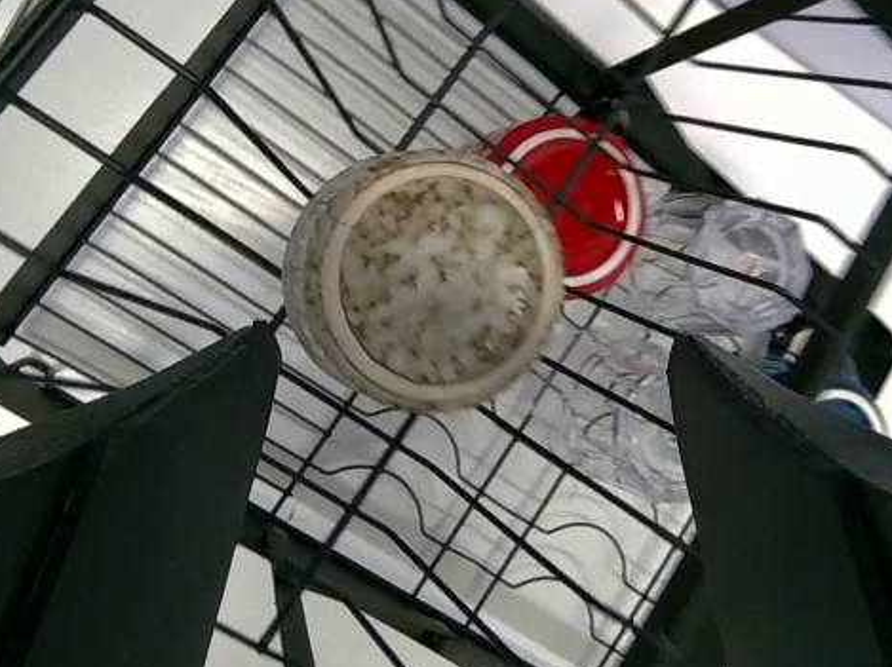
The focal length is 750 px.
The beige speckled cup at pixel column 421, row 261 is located 38 millimeters from the end effector's fingertips.
